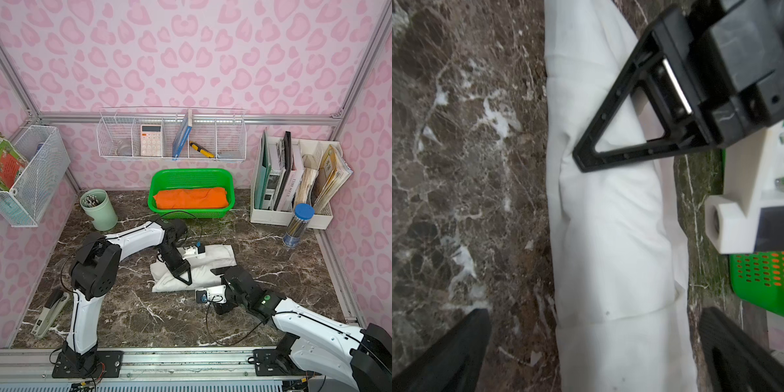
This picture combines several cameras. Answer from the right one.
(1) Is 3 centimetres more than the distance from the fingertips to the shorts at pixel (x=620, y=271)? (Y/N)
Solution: N
